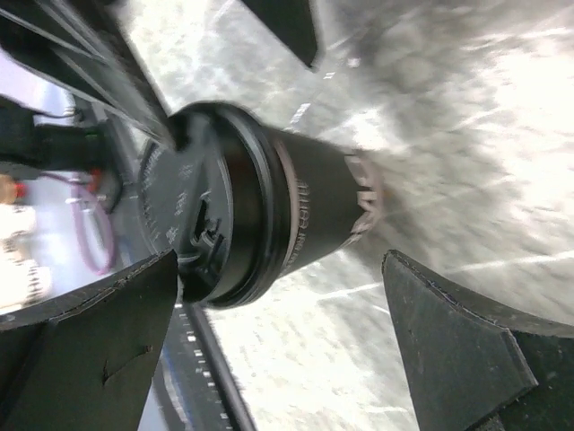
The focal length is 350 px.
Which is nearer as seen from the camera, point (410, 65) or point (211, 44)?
point (410, 65)

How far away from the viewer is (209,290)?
137mm

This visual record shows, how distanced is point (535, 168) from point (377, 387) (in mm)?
157

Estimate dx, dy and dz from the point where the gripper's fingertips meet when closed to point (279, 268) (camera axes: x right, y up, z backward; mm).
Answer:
(0, -4, 5)

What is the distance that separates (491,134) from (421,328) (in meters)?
0.118

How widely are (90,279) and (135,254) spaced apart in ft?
0.565

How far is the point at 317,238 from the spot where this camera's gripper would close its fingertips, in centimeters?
2.0

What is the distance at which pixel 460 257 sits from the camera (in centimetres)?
18.7

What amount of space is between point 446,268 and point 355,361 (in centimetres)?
9.0

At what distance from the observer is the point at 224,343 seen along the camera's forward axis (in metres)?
0.328

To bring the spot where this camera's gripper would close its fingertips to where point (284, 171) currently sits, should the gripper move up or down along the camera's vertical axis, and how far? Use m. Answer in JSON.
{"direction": "up", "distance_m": 0.035}

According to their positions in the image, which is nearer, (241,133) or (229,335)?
(241,133)

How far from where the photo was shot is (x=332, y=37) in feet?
0.770

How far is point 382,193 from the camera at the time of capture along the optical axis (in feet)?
0.702

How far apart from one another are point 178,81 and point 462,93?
0.931 feet

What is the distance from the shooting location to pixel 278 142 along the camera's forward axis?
0.468 ft

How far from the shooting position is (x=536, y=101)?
162 millimetres

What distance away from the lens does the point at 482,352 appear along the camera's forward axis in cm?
7.1

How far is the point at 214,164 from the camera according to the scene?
0.131m

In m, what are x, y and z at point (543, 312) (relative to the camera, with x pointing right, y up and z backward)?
(0.117, -0.047, -0.164)

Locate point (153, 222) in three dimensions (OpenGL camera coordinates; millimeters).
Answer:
(-65, -4, -164)

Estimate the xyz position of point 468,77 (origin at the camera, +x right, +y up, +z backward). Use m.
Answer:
(0.090, 0.070, -0.180)

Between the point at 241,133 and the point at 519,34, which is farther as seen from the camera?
the point at 519,34

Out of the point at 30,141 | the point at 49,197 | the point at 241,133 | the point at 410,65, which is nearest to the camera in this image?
the point at 241,133

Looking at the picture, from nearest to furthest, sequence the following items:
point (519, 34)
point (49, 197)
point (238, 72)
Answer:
point (519, 34), point (238, 72), point (49, 197)

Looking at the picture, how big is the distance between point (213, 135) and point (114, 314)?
70 mm

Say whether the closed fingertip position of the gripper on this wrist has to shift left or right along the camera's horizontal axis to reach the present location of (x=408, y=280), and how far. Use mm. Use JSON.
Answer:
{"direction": "right", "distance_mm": 43}
